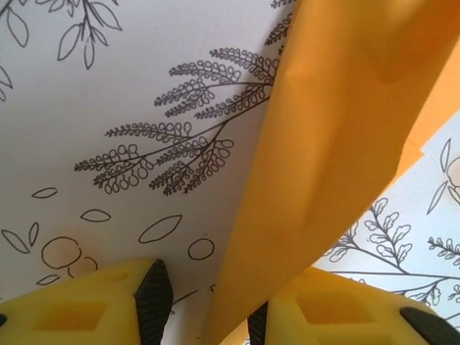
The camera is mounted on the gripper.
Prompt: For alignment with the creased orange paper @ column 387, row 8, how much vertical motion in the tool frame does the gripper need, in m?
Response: up 0.062 m

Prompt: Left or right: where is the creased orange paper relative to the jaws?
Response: right

